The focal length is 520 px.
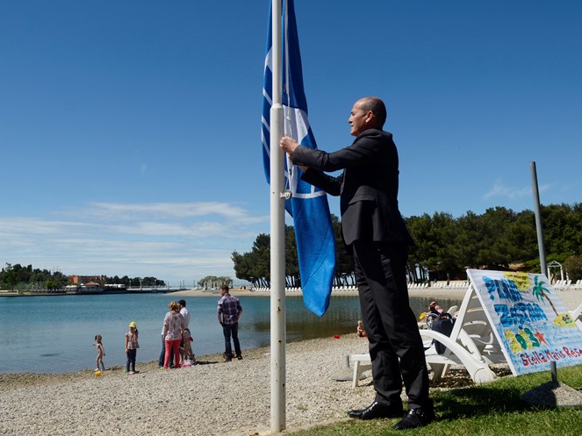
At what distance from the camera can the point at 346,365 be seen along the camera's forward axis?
8.02 m

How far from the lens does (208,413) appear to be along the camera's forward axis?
19.6 ft

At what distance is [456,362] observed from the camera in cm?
550

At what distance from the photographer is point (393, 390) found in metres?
3.55

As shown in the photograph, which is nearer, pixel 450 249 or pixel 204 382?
pixel 204 382

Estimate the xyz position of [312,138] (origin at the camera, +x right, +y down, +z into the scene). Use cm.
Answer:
(17, -66, 430)

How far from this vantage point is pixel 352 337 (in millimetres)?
21653

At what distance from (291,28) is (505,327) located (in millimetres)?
3653

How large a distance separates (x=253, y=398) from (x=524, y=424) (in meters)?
4.43

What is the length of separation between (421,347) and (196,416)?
3.49 metres

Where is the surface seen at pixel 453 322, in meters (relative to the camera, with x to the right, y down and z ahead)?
(2.22, 1.43, 7.16)

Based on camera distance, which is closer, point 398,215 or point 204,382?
point 398,215

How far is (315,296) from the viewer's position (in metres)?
4.05

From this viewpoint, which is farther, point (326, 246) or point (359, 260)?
point (326, 246)

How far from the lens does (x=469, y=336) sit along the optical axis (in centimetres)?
610

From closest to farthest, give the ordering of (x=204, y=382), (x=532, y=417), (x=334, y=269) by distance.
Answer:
(x=532, y=417), (x=334, y=269), (x=204, y=382)

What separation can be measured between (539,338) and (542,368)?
493mm

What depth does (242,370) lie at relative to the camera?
11078 mm

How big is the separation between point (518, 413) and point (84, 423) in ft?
16.6

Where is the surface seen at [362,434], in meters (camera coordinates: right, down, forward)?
(0.43, 1.32, 3.18)

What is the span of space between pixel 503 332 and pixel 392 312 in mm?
2637

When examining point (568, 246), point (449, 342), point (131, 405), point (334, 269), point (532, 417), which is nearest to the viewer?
point (532, 417)

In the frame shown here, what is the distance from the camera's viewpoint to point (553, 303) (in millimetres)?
6613
